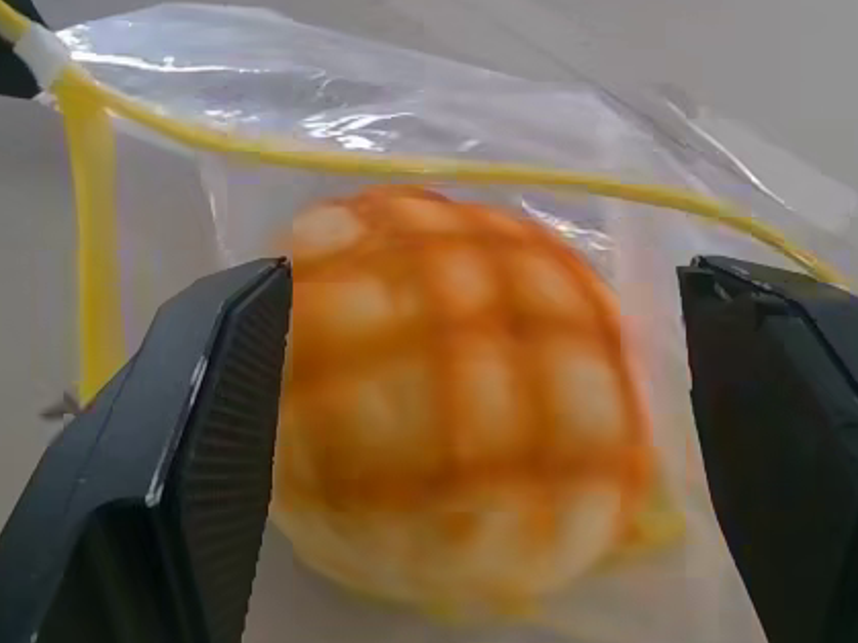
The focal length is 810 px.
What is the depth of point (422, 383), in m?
0.13
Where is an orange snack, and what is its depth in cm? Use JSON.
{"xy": [467, 457], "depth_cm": 12.5}
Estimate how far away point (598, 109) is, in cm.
28.3
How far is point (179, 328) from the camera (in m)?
0.08
